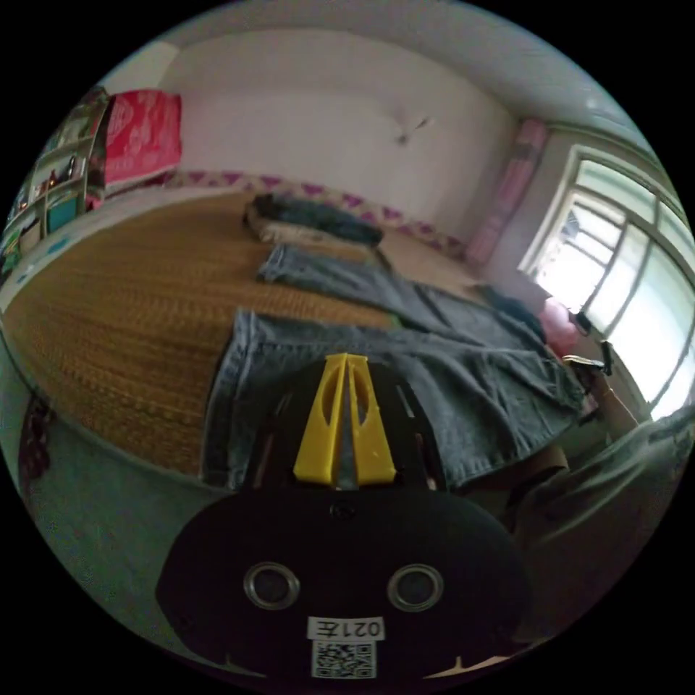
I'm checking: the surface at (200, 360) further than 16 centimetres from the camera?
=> yes
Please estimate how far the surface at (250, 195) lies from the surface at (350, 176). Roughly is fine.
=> I get 106 centimetres.
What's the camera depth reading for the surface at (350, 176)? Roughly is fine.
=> Somewhere near 168 centimetres.
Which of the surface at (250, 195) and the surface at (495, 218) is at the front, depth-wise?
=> The closer one is the surface at (250, 195).
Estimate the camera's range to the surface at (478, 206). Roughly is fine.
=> 191 centimetres, roughly.
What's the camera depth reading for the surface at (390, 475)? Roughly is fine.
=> Looks like 6 centimetres.
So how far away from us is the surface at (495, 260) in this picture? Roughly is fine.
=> Roughly 191 centimetres from the viewpoint.
